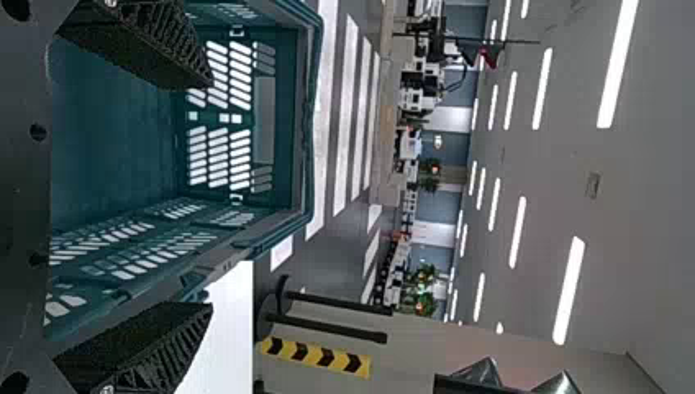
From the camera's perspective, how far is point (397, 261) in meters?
10.944

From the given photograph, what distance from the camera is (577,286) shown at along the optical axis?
368.3cm

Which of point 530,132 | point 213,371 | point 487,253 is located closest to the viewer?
point 213,371

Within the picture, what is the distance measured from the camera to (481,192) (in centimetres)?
1064.1

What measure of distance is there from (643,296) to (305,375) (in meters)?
2.549

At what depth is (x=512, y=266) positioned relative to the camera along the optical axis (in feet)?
20.540

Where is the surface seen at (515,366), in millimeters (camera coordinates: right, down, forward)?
(1182, 1209, 2485)

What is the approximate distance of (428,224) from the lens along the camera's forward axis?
13.140m

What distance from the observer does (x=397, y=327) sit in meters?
2.891

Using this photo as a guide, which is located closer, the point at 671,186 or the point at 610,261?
the point at 671,186

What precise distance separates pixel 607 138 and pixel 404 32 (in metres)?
4.010

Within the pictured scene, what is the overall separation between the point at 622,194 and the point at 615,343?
1262mm

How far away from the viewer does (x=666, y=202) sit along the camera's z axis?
2.517 meters

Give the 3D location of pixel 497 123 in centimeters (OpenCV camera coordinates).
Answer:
(390.7, -186.5, 924.6)

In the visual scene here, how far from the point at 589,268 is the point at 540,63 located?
4.107 metres

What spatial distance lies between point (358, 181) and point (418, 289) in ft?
20.653

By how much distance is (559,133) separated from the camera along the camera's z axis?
15.603ft

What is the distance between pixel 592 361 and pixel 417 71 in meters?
7.494

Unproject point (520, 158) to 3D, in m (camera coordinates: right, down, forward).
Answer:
(3.280, -0.702, 6.727)

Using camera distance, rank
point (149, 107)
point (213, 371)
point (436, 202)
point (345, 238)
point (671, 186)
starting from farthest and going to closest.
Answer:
1. point (436, 202)
2. point (345, 238)
3. point (671, 186)
4. point (213, 371)
5. point (149, 107)

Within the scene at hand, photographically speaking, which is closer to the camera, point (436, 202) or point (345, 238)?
point (345, 238)

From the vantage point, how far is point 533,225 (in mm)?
5413

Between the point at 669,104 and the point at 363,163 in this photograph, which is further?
the point at 363,163
